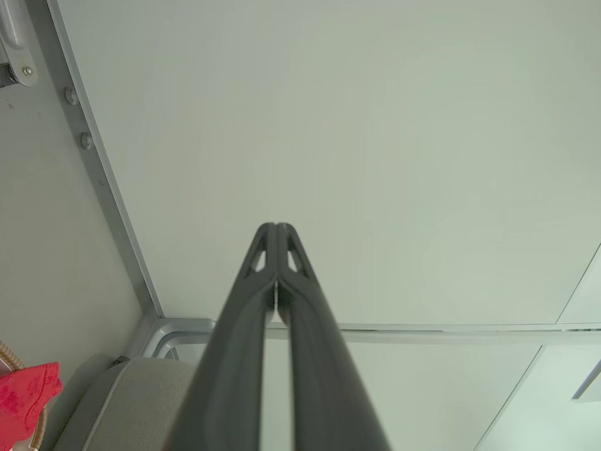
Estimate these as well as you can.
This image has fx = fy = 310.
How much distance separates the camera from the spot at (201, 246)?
The camera is 74.4 centimetres from the spot at (201, 246).
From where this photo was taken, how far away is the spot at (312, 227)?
Looks like 70.7 centimetres.
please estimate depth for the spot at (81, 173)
Looks like 56.8 centimetres.
